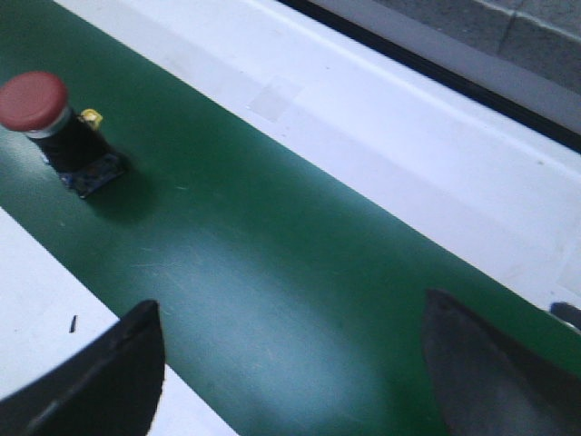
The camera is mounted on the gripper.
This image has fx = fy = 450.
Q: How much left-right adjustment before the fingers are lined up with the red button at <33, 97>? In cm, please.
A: left 13.8 cm
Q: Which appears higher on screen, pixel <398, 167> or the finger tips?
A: pixel <398, 167>
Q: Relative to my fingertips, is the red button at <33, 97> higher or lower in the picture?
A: higher
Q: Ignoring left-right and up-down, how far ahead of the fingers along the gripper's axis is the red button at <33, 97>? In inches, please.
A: 5.6 in
